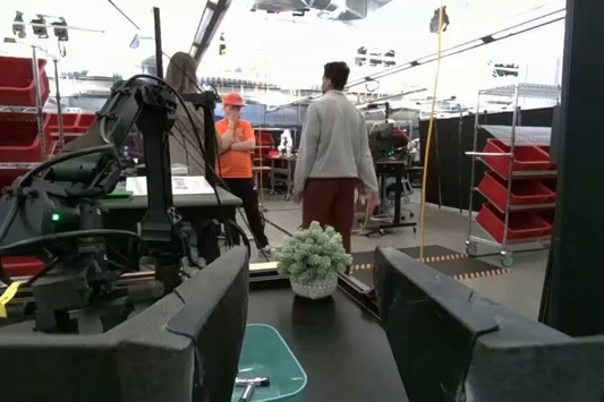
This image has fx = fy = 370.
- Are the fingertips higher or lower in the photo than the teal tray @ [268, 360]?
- In the photo, the fingertips appear higher than the teal tray @ [268, 360].
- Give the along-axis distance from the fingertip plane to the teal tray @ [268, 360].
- 0.272 m along the approach axis.
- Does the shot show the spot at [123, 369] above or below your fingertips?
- In the shot, the spot at [123, 369] is below the fingertips.
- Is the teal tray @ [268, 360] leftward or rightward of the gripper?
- Pretty sure it's left.
